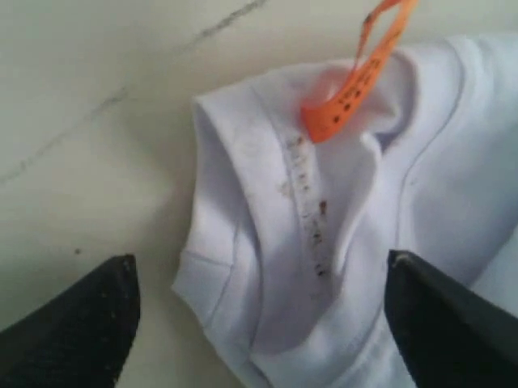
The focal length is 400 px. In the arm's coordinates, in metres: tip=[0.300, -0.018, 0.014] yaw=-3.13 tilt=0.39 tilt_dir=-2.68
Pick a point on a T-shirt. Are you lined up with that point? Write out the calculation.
T-shirt: pixel (267, 267)
Where the gripper would land: (246, 262)
Gap right in the picture ≈ 0.006 m
Gap up in the picture ≈ -0.001 m
Picture right, in the arm's axes = (cos(yaw), sin(yaw)) = (cos(-3.13), sin(-3.13)) = (-1.000, -0.012)
Picture up, in the arm's axes = (-sin(yaw), cos(yaw)) = (0.012, -1.000)
Move = gap right × picture right + gap up × picture up = 0.006 × (-1.000, -0.012) + (-0.001) × (0.012, -1.000) = (-0.006, 0.001) m
Target = tip + move = (0.300, -0.018) + (-0.006, 0.001) = (0.294, -0.017) m
Length of the move = √((-0.006)² + 0.001²) = 0.006 m
Lined up (within 0.02 m)? 0.006 < 0.02, so yes
